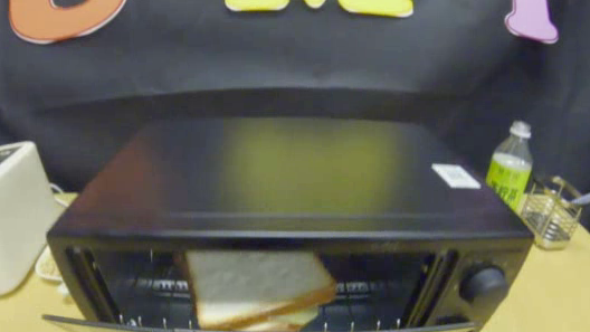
Operator: Depth estimate for the toaster oven at pixel (287,239), please. (Unit: inches) A rough figure will do. Use a full sentence.
Robot: Measured from the camera, the toaster oven at pixel (287,239) is 8 inches away.
Operator: From where this photo was taken, how far away is the bread slice at pixel (257,286)? (Unit: inches) A rough figure will do. Use a full sentence.
Robot: In camera coordinates, the bread slice at pixel (257,286) has a depth of 10 inches.
Operator: Need to know how much deeper the point at (68,22) is than the point at (76,269). (Unit: inches) A rough figure will do. Use a full sentence.
Robot: How much farther the point at (68,22) is than the point at (76,269) from the camera: 15 inches.
Operator: Distance of the point at (505,82) from camera < 20 inches?
Robot: no
Operator: Where along the depth axis is the point at (207,234), counting from the camera? (Unit: inches) A rough figure will do. Use a full sentence.
Robot: The distance between the lens and the point at (207,234) is 7 inches.
